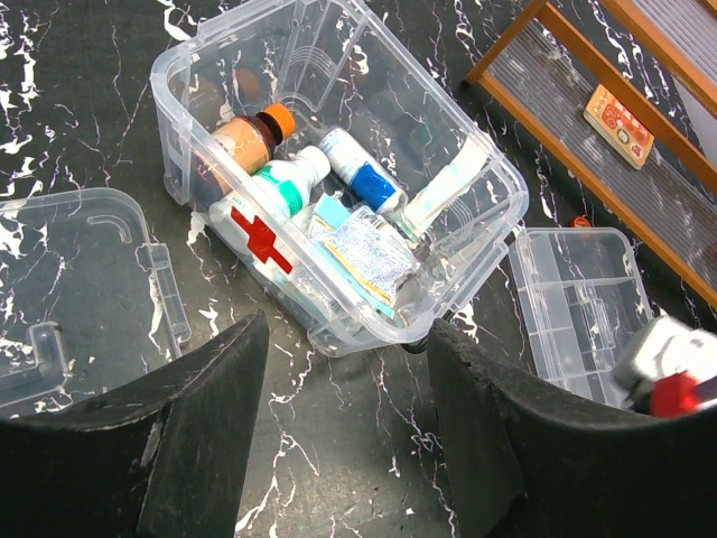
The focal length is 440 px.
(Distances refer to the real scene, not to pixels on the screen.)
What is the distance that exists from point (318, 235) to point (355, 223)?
0.111 ft

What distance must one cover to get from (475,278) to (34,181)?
1.027 ft

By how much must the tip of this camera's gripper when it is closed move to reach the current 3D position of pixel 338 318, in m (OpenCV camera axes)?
(-0.005, 0.010, 0.126)

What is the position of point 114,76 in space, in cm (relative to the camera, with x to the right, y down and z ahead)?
(-19.1, -15.8, 35.3)

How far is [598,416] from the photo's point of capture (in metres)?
0.068

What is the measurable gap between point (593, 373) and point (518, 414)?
438 millimetres

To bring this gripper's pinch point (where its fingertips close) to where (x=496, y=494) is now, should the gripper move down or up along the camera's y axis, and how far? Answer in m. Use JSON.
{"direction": "down", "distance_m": 0.021}

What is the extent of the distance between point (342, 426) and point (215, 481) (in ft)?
0.829

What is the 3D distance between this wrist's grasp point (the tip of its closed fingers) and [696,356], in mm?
183

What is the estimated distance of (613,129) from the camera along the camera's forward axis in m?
0.546

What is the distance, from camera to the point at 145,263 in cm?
32.1

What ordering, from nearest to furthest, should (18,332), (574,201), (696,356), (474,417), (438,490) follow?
(474,417) → (696,356) → (18,332) → (438,490) → (574,201)

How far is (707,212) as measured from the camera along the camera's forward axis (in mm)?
591

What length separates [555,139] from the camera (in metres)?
0.490

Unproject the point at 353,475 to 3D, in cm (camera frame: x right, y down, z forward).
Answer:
(0.2, 15.4, 33.1)

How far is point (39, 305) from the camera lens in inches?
11.40

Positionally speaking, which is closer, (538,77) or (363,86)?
(363,86)

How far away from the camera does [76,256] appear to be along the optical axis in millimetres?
306

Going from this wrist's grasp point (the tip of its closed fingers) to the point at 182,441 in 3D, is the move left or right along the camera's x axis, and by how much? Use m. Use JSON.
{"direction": "left", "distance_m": 0.029}

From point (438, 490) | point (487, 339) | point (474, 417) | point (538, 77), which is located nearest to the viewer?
point (474, 417)

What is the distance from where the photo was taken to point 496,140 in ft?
1.602

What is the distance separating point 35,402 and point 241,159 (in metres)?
0.210

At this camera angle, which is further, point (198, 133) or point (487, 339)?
point (487, 339)

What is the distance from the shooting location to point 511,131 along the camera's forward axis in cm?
50.1

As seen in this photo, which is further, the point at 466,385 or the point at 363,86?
the point at 363,86

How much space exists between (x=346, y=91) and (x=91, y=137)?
20.2cm

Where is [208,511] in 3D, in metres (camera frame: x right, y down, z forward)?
(-0.030, 0.051, 0.093)
